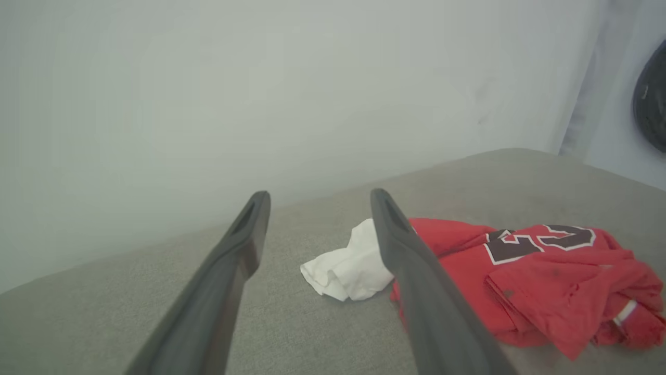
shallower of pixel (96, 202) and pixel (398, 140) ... pixel (96, 202)
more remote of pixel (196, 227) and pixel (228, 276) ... pixel (196, 227)
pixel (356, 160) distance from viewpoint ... 66.1 cm
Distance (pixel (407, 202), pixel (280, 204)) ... 32.2 cm
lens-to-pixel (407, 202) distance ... 41.2 cm
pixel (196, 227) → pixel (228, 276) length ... 56.6 cm
